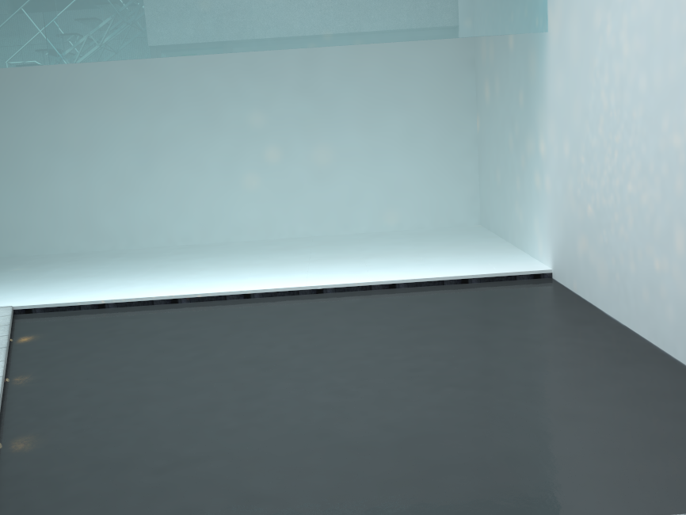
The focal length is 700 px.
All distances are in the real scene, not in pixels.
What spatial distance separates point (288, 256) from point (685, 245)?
3599mm

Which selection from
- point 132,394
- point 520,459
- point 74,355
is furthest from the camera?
point 74,355

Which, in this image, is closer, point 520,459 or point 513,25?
point 520,459

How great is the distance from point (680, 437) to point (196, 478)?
1620 millimetres

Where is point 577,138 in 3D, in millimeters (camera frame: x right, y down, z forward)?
(1387, -705, 4143)

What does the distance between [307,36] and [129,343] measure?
2.22 meters

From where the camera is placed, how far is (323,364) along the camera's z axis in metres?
3.36

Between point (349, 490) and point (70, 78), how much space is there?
5.82m

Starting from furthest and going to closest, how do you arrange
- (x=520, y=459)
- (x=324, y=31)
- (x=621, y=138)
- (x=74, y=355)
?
(x=324, y=31) > (x=74, y=355) > (x=621, y=138) > (x=520, y=459)

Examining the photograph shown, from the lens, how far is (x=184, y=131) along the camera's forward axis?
22.5 feet

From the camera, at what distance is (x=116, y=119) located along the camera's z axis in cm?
682

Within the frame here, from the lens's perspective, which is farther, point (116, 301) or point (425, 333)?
point (116, 301)

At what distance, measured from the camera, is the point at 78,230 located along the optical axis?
7.00 m

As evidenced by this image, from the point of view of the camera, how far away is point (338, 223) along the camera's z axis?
705 centimetres

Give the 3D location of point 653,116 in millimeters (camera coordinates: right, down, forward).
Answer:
(1401, -639, 3169)

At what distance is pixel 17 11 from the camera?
4452 mm

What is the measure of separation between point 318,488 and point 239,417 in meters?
0.68

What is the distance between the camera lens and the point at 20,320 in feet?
15.2

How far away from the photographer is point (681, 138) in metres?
2.93

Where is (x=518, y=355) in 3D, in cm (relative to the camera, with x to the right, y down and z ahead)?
(82, 46, 330)

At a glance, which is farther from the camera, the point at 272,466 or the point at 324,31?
the point at 324,31

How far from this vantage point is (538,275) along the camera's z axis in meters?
4.82

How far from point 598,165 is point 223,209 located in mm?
4074
